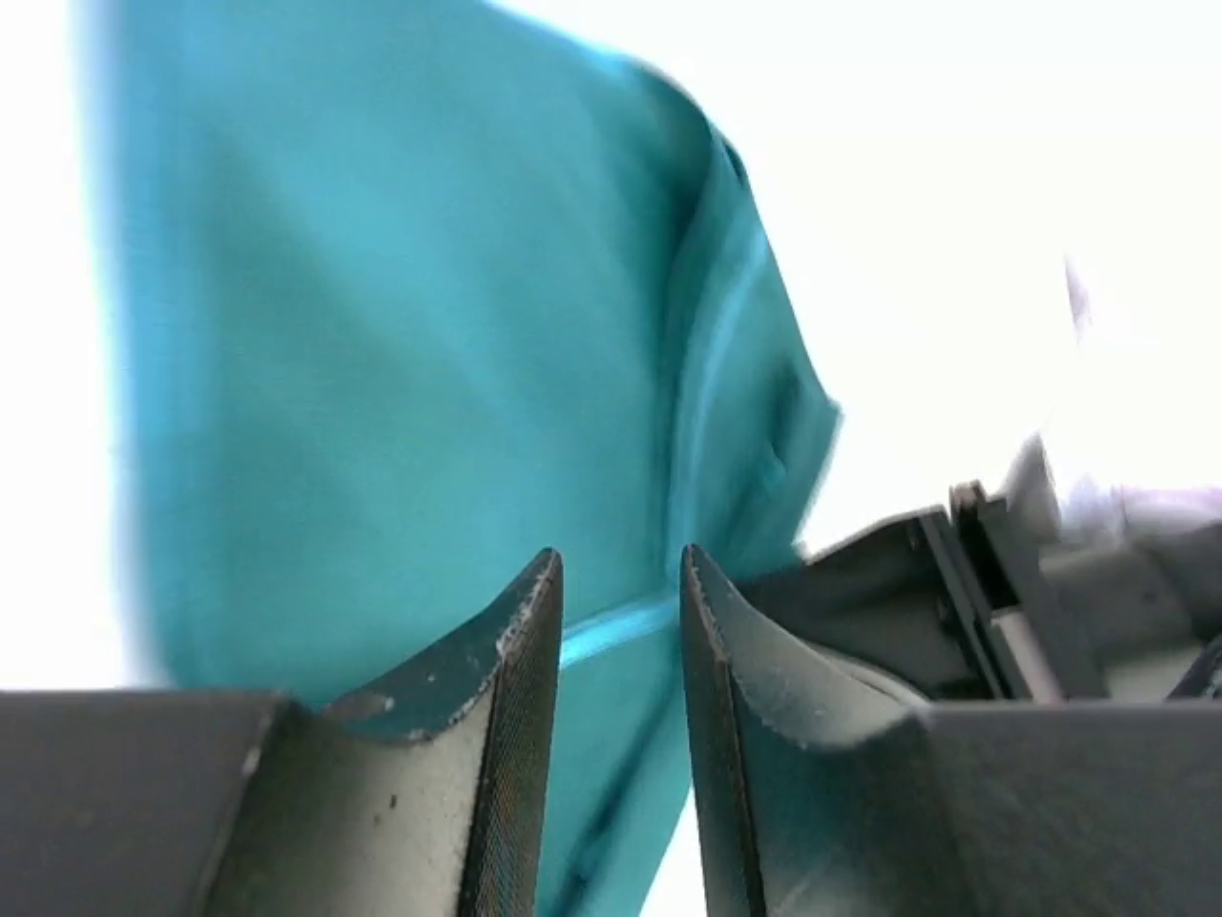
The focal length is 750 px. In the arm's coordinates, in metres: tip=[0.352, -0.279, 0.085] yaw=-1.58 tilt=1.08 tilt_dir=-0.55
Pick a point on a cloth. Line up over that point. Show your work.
Cloth: pixel (382, 344)
Where the gripper would land: (436, 527)
Gap right in the picture ≈ -0.016 m
Gap up in the picture ≈ 0.046 m
Picture right, in the arm's axes = (cos(yaw), sin(yaw)) = (cos(-1.58), sin(-1.58)) = (-0.009, -1.000)
Picture up, in the arm's axes = (-sin(yaw), cos(yaw)) = (1.000, -0.009)
Move = gap right × picture right + gap up × picture up = -0.016 × (-0.009, -1.000) + 0.046 × (1.000, -0.009) = (0.046, 0.016) m
Goal = tip + move = (0.352, -0.279) + (0.046, 0.016) = (0.398, -0.263) m
Distance to move = √(0.046² + 0.016²) = 0.049 m
Lined up before the move (within 0.02 m)? 0.049 ≥ 0.02, so no
